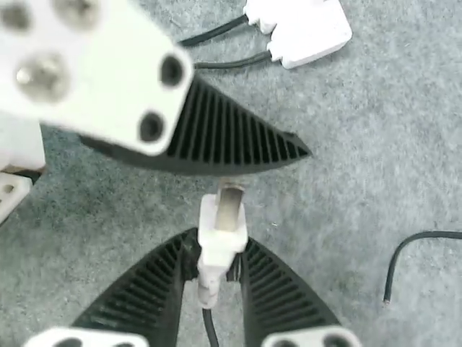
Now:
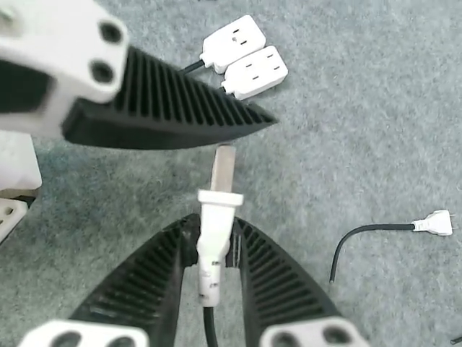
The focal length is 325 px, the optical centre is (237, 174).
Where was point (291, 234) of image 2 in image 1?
[338, 237]
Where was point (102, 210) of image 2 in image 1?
[117, 192]
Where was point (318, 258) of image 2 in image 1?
[368, 267]
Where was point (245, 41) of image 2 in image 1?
out of view
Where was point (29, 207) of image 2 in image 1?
[33, 184]
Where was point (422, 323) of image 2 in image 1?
out of view
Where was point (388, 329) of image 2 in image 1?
out of view
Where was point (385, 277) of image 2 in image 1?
[445, 294]
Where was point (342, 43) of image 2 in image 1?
[418, 3]
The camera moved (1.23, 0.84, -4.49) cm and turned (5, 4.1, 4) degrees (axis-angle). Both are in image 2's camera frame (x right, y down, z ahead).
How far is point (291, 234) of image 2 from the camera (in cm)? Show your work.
Match in image 1: (338, 237)
Lens distortion: small
Corrected for the turn = (338, 237) rotated by (-5, -4.1, -4) degrees = (320, 259)
Shift in x = 320 - 291 = 29 px
Pixels from centre = 320 - 237 = 83 px
Depth = (focal length × move right - pixels from centre × move ahead) / shift = (325 × 1.23 - 83 × (-4.49)) / 29 = (399.75 - (-372.67)) / 29 = 772.42 / 29 = 26.6 cm
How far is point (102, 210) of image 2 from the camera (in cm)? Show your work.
Match in image 1: (117, 192)
Lens distortion: small
Corrected for the turn = (117, 192) rotated by (-5, -4.1, -4) degrees = (91, 231)
Shift in y = 231 - 210 = 21 px
Pixels from centre = 231 - 174 = 57 px
Depth = (focal length × move down - pixels from centre × move ahead) / shift = (325 × 0.84 - 57 × (-4.49)) / 21 = (273 - (-255.93)) / 21 = 528.93 / 21 = 25.2 cm
